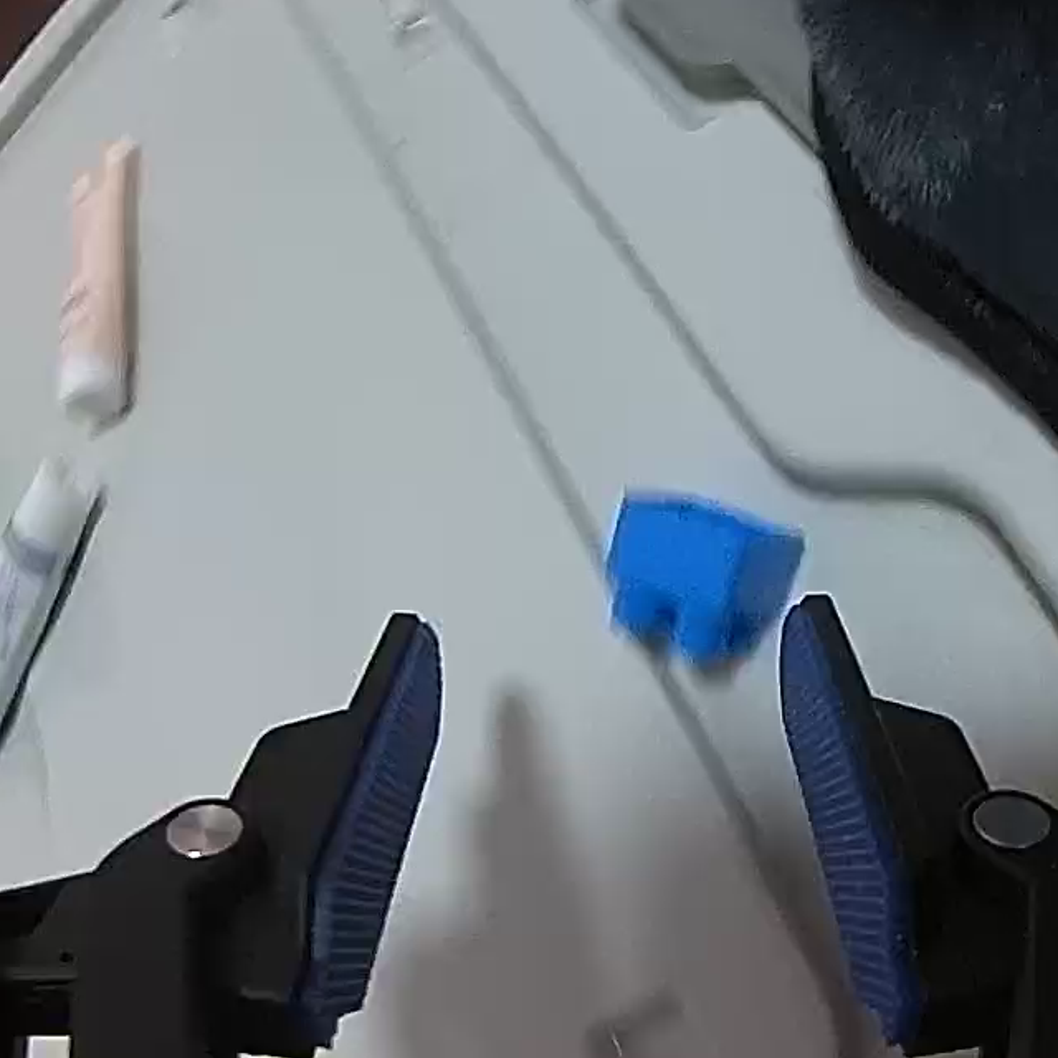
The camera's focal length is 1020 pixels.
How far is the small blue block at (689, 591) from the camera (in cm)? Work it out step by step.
True span ≈ 1.9 cm
Edge pixels: (672, 642), (720, 505)
Span in the image = √((720 − 672)² + (642 − 505)²) = 145 px
Depth = focal length × true span ÷ span in the image = 1020 × 1.9 ÷ 145 = 13.4 cm
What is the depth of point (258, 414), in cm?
20.2
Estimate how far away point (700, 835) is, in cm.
13.2
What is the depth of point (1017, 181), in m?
0.110
